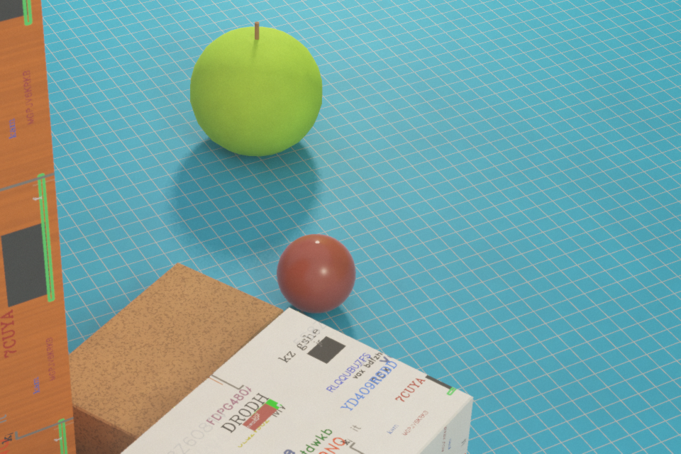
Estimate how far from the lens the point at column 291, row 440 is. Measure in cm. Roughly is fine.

71

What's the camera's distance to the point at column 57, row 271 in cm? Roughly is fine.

66

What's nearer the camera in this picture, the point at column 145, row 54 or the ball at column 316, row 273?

ball at column 316, row 273

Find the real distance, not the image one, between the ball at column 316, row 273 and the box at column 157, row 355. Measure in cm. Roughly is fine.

10

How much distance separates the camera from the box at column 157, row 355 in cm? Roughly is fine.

79

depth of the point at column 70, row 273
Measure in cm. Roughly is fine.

88

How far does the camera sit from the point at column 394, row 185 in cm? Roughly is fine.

96

